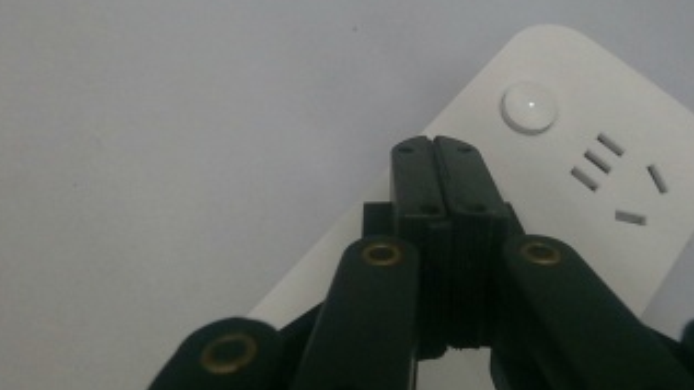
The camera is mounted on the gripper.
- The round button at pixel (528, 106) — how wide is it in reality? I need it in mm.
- about 14 millimeters
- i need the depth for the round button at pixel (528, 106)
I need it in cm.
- about 12.7 centimeters
